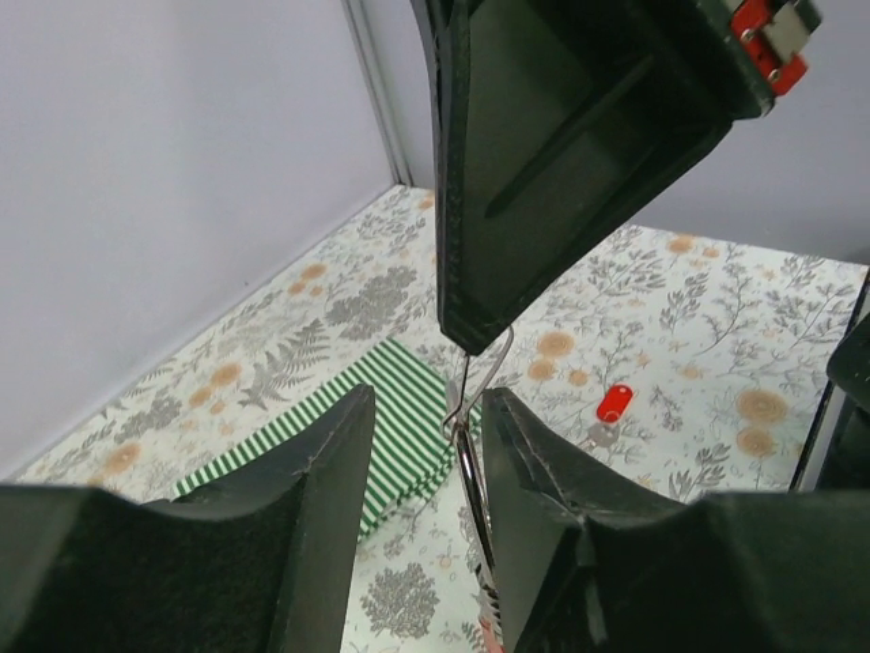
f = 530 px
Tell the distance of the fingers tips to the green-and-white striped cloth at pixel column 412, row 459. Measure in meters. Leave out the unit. 0.360
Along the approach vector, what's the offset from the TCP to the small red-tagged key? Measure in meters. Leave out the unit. 0.195
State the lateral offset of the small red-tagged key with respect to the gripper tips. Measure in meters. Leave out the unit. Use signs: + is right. 0.176
